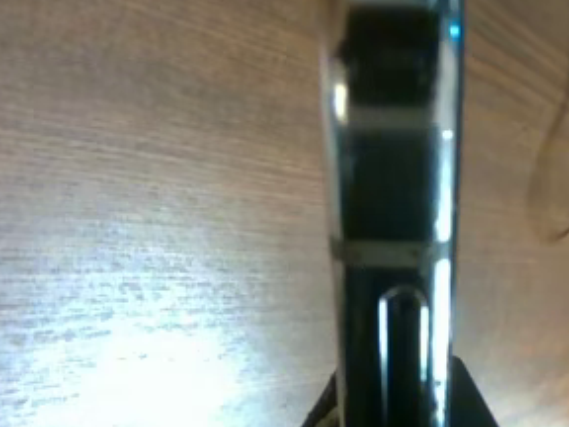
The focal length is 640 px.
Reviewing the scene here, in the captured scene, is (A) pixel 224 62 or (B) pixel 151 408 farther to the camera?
(B) pixel 151 408

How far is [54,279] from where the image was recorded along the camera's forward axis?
8.96 inches

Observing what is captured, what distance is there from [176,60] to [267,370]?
155 mm

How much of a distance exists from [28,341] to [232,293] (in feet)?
0.248

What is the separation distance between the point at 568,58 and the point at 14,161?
11.84 inches

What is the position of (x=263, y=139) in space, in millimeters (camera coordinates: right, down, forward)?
(-7, -29, 253)

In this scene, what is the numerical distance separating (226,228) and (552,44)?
0.719 ft

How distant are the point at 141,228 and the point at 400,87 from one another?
19.7cm

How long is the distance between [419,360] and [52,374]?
8.08 inches

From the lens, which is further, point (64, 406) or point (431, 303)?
point (64, 406)

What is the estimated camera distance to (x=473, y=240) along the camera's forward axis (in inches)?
14.73

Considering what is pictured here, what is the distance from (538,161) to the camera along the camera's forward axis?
384 millimetres

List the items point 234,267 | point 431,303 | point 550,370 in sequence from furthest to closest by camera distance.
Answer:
1. point 550,370
2. point 234,267
3. point 431,303

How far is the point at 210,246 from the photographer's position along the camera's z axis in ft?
0.849

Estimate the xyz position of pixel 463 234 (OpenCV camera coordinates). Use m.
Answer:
(0.104, 0.012, 0.365)

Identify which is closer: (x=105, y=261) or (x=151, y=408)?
(x=105, y=261)

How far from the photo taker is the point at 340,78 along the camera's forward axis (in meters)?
0.052

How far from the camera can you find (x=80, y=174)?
0.713 feet

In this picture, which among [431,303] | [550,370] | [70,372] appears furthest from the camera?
[550,370]

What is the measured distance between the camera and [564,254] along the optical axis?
0.464m

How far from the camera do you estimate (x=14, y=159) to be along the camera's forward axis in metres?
0.204

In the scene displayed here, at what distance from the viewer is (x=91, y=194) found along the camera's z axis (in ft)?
0.729

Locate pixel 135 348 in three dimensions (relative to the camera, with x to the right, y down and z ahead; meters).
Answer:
(-0.053, 0.050, 0.259)
